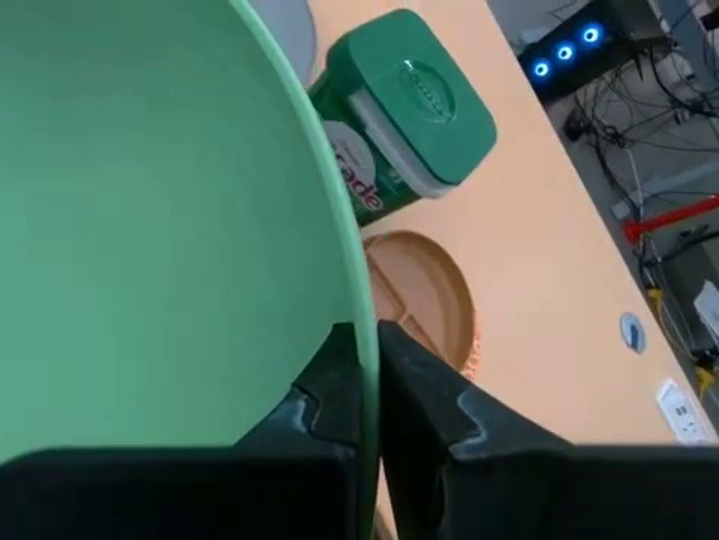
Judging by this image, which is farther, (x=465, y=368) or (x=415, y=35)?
(x=465, y=368)

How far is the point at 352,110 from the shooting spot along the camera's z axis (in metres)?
0.426

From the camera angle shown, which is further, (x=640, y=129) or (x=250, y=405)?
(x=640, y=129)

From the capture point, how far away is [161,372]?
149 mm

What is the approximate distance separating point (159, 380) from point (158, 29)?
102 mm

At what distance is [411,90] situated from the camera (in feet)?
1.444

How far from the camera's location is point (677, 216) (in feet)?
8.510

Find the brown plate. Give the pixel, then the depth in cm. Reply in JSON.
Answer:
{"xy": [424, 300], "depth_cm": 59.3}

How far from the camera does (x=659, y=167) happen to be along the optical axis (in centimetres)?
291.2

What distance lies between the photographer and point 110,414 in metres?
0.155

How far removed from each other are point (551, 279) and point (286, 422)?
819 mm

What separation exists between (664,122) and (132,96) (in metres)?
3.393

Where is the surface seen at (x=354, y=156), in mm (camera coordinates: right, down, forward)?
(-6, -105, 458)

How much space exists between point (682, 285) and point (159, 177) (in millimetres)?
3011

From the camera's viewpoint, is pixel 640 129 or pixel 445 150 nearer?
pixel 445 150

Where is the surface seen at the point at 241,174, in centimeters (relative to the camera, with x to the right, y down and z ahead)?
(-3.1, -2.5, 12.8)

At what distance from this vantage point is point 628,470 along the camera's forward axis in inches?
1.45

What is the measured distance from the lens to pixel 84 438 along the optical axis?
15.8cm
